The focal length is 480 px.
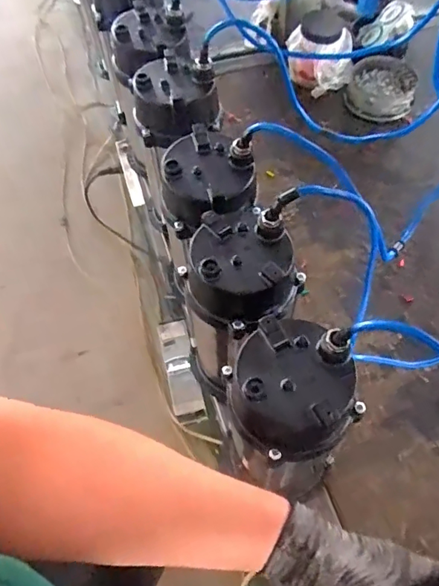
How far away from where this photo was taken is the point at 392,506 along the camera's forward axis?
58.9 cm

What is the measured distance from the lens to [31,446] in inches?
12.18

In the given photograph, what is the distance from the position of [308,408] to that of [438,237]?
1.644 feet

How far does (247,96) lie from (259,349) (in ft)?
2.539

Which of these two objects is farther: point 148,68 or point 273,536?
point 148,68

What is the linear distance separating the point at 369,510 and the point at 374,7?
1.014 meters

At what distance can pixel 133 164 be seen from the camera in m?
0.922

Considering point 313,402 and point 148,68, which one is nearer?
point 313,402

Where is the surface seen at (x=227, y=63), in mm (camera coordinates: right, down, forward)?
(23, -533, 1131)

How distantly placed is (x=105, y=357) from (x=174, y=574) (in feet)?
3.324

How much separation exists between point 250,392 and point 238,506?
97mm

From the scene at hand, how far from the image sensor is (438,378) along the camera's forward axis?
69.3cm

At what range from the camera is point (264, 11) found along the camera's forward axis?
1117 mm

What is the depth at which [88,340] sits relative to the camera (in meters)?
2.082

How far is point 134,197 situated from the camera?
1262mm

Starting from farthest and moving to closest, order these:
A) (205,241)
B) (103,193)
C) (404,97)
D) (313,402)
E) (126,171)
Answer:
(103,193) > (126,171) > (404,97) > (205,241) > (313,402)

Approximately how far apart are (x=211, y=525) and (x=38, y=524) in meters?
0.119

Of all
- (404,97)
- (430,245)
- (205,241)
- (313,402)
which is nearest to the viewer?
(313,402)

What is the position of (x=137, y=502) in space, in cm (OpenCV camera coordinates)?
(-5.7, 14.7, 33.7)

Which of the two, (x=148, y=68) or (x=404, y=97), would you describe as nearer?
(x=148, y=68)

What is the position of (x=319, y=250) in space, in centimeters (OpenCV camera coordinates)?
(17.2, -7.1, 81.1)

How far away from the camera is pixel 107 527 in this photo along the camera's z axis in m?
0.332

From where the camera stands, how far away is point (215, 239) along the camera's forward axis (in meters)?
0.521
